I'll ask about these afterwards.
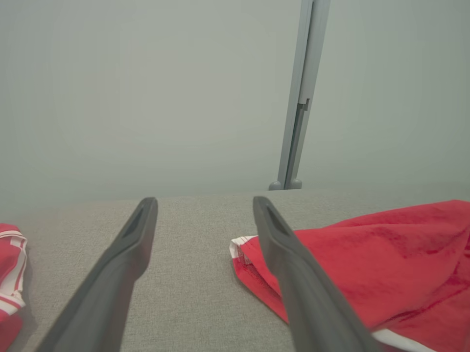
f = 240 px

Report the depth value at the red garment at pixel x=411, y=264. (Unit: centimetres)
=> 24.7
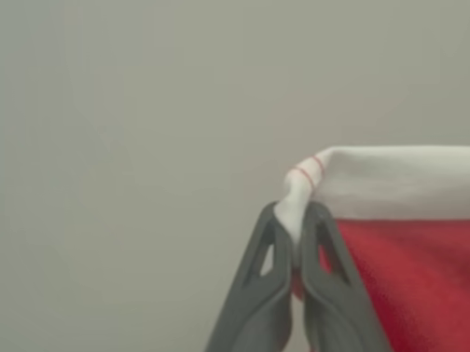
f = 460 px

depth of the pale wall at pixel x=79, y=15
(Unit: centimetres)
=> 36.2
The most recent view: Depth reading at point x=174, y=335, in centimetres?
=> 43.6
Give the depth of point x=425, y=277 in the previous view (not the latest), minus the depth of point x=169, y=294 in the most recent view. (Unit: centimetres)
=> -19.0
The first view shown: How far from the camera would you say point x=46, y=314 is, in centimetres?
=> 22.2
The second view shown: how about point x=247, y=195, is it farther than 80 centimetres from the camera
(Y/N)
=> N
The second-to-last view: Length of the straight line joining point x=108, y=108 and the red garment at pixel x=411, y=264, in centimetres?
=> 68.7
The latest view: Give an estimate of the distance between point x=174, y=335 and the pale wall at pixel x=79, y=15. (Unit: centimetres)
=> 28.6
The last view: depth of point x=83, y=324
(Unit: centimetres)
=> 42.1
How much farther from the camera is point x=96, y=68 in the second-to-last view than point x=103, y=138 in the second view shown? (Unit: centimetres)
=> 18.6
